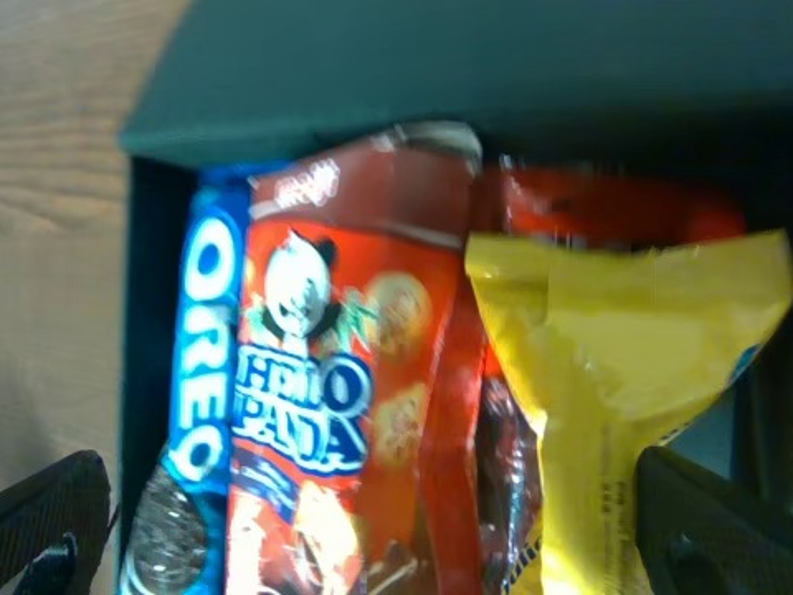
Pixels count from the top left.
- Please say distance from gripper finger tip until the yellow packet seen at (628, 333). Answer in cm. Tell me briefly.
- Around 5.9 cm to the yellow packet seen at (628, 333).
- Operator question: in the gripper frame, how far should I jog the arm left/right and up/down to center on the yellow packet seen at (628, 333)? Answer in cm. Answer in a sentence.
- To line the gripper up with the yellow packet seen at (628, 333) in its own frame, it should move 5.1 cm right and 2.2 cm up.
